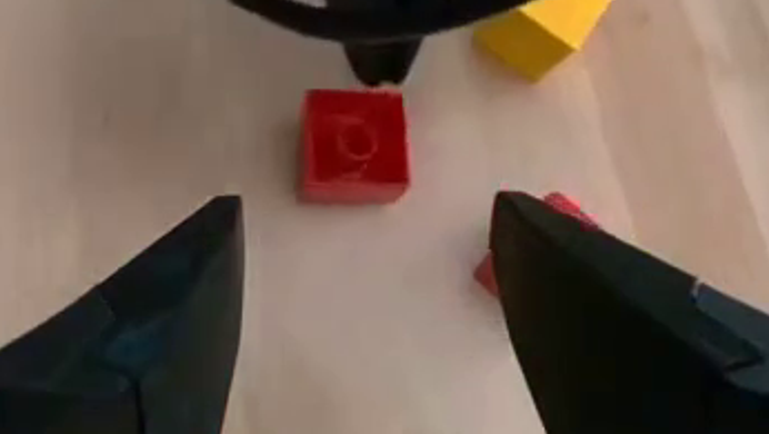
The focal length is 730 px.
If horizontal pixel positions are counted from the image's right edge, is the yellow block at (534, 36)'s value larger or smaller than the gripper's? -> Smaller
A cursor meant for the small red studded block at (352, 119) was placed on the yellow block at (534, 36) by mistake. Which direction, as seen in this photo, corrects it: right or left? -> Left
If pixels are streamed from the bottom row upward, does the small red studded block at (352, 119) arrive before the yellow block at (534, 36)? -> Yes
